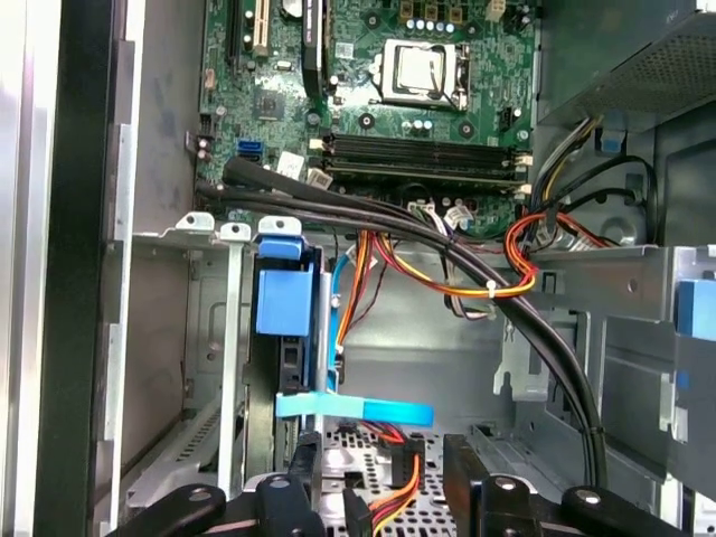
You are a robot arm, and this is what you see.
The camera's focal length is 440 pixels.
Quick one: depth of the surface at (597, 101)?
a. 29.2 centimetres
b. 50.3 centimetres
a
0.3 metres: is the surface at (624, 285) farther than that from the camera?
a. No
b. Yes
a
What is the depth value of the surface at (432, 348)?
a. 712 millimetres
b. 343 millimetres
b
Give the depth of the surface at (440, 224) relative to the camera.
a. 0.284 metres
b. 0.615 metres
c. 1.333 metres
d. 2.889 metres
a
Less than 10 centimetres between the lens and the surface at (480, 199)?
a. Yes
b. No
b
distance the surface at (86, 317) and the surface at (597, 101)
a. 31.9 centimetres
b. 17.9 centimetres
a
